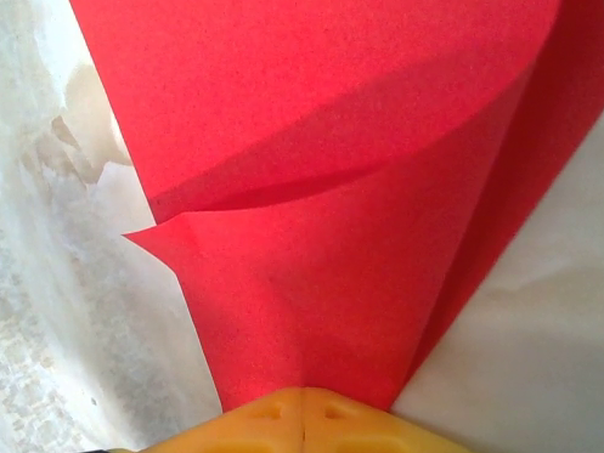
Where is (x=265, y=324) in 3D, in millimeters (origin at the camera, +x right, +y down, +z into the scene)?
(-7, 19, 92)

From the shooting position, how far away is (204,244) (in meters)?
0.096

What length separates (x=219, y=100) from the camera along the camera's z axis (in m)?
0.081

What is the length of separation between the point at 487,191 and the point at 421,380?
33 millimetres

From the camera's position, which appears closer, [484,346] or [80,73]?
[484,346]

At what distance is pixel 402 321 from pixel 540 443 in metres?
0.023

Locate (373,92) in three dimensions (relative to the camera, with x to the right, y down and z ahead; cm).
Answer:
(0.9, -1.7, 6.1)

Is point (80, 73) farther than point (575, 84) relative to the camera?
Yes

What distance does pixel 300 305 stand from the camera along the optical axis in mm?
83

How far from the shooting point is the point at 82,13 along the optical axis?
0.103 meters

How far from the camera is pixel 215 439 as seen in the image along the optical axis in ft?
0.229

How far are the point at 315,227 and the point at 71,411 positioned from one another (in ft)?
0.670

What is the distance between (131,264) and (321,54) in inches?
3.37

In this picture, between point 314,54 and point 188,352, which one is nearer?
point 314,54

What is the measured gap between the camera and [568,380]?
0.056 metres

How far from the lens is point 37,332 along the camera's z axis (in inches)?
8.62

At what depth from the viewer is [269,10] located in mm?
68

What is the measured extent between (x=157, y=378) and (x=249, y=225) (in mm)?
79

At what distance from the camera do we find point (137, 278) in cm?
12.7

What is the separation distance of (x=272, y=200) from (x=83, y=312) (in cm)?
11.8

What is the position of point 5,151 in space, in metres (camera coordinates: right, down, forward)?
(-0.104, -0.026, 0.167)

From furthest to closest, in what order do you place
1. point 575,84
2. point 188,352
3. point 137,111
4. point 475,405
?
point 188,352 → point 137,111 → point 475,405 → point 575,84

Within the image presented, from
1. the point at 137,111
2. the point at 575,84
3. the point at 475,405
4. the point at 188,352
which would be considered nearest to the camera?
the point at 575,84
